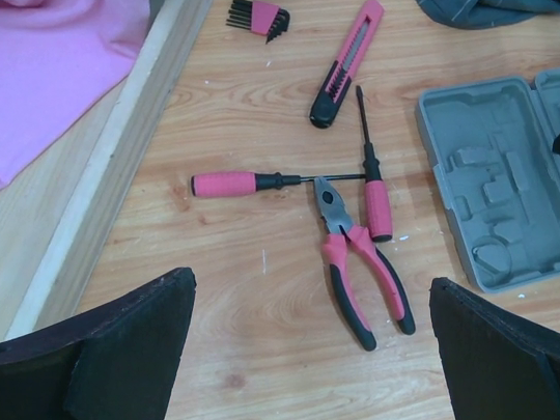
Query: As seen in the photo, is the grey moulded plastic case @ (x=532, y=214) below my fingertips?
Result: No.
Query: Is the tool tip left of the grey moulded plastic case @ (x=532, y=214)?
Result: Yes.
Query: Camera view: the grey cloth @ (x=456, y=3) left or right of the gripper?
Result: right
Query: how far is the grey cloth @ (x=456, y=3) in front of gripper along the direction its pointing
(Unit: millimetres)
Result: 374
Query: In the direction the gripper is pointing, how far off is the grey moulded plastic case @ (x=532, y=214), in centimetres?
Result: 19.1
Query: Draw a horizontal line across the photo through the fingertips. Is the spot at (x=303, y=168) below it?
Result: No.
